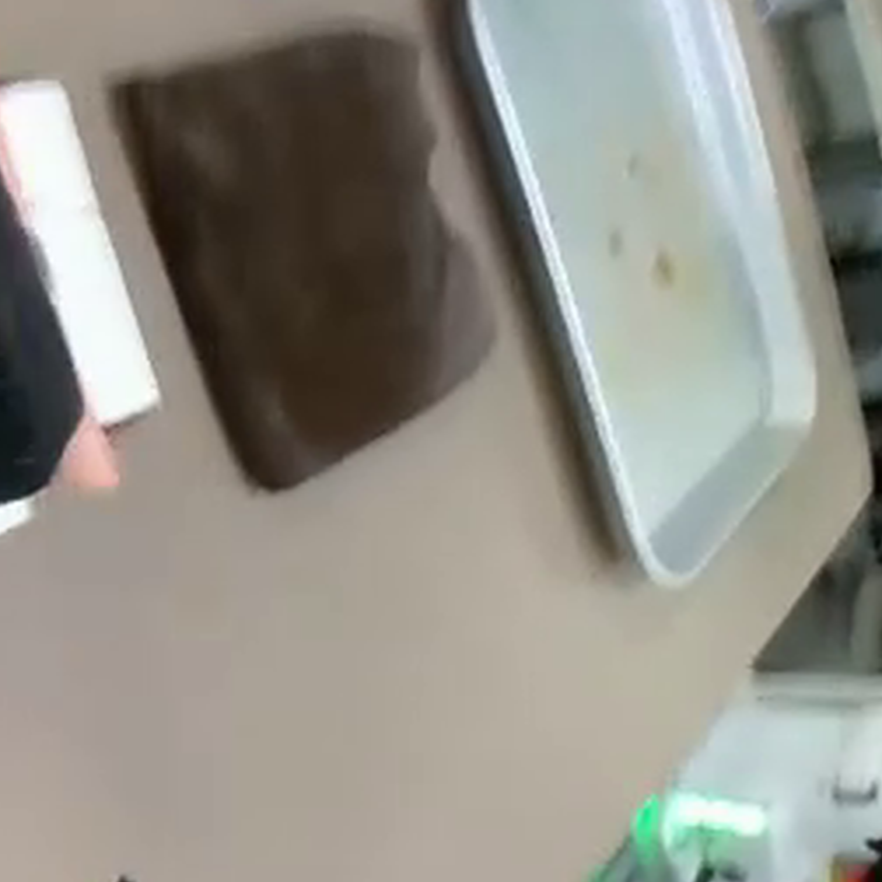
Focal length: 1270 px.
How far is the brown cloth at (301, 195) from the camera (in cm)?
51.2
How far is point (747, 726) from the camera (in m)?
0.965
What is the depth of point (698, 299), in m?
0.769
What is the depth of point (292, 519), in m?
0.491
